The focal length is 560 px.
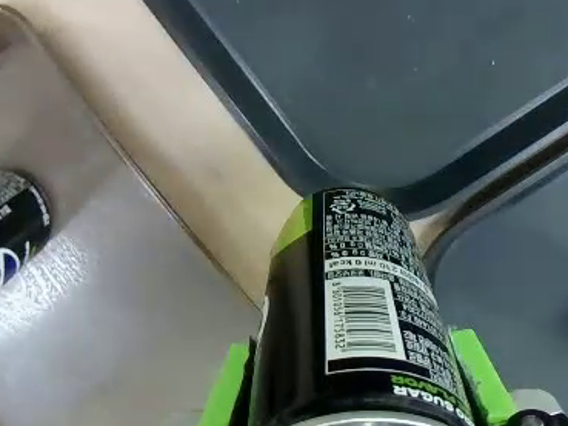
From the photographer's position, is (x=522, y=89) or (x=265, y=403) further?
(x=522, y=89)

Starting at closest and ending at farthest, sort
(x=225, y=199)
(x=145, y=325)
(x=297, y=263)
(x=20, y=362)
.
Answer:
(x=297, y=263) → (x=225, y=199) → (x=145, y=325) → (x=20, y=362)

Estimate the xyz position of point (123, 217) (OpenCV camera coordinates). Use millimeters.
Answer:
(-84, 3, 284)

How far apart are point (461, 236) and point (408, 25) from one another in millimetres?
106

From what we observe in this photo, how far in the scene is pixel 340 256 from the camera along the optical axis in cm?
13.8

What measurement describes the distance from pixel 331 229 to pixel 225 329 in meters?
0.171

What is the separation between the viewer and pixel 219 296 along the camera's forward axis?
29.6cm

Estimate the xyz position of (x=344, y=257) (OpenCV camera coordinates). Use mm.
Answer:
(15, 11, 137)

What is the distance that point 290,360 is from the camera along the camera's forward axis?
10.9cm

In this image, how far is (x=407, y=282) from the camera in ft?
0.427

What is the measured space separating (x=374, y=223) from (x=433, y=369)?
0.058 metres

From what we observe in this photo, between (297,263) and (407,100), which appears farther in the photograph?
(407,100)

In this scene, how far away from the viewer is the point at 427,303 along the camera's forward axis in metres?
0.128

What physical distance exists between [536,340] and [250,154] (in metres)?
0.187

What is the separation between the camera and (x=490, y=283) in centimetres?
27.4

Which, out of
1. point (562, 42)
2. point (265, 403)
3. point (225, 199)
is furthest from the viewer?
point (225, 199)

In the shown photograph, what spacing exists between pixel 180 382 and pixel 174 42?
0.199 meters

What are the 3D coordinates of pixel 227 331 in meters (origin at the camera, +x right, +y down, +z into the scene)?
(-0.032, 0.066, 0.305)

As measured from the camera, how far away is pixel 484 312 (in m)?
0.281

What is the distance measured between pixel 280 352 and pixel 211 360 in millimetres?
213

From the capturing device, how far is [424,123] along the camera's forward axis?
0.246m

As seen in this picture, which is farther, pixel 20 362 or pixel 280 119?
pixel 20 362

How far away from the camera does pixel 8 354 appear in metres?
0.341
